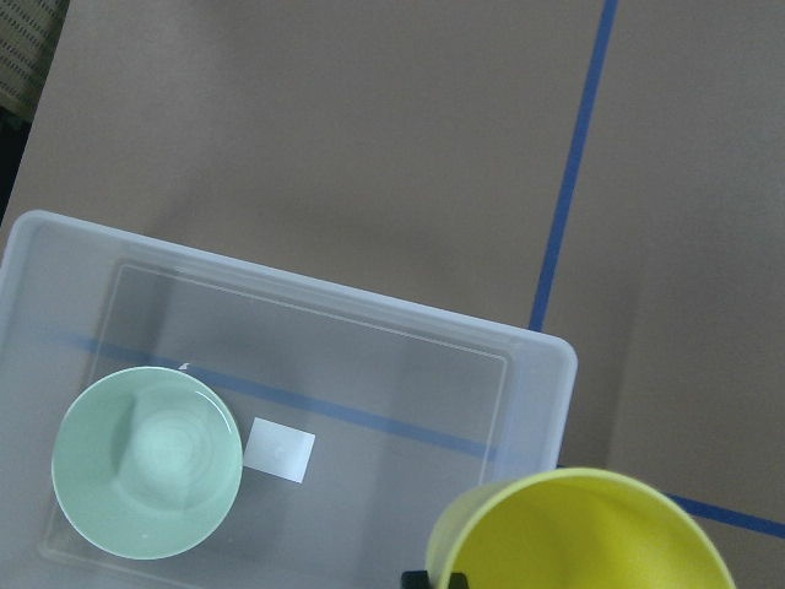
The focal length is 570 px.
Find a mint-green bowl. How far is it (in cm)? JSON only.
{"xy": [149, 454], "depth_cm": 36.9}
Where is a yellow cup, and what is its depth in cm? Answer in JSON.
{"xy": [586, 528], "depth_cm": 21.0}
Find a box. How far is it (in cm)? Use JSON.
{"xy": [423, 404], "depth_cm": 38.0}
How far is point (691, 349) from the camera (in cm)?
38.6
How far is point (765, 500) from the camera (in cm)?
37.8
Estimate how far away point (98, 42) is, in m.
0.40
